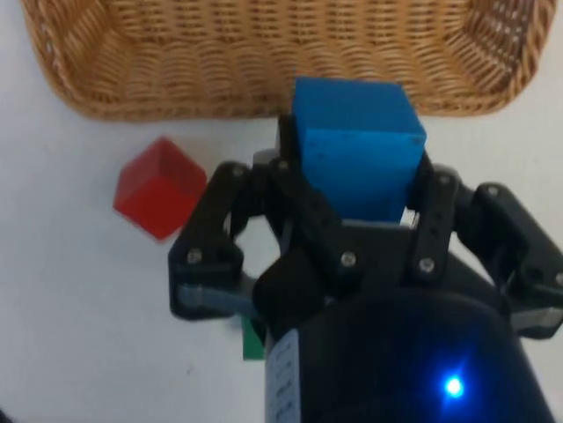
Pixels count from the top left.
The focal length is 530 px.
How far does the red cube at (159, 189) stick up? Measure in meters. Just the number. 0.051
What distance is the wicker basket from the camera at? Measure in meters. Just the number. 0.347
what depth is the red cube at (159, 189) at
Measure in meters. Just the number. 0.387
